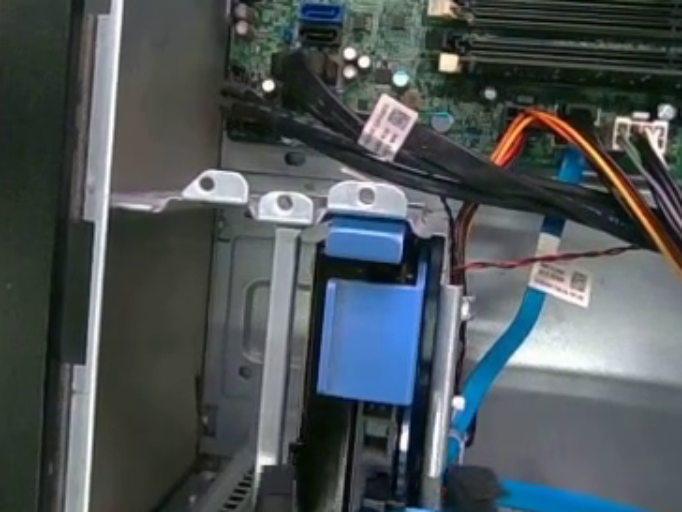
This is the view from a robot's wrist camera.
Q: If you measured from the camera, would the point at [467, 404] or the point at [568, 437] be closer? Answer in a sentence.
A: Between the point at [467, 404] and the point at [568, 437], the lens is nearest to the point at [467, 404].
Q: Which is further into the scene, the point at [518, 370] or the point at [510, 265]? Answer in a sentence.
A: In terms of distance to the camera, between the point at [518, 370] and the point at [510, 265] the larger belongs to the point at [518, 370].
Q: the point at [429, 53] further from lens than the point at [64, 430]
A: yes
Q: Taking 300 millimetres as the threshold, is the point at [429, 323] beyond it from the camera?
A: no
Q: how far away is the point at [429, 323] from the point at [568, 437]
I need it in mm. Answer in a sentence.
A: The distance from the point at [568, 437] to the point at [429, 323] is 176 millimetres.
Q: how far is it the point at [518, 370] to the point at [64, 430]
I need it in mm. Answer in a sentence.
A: A string stretched from the point at [518, 370] to the point at [64, 430] would measure 208 millimetres.
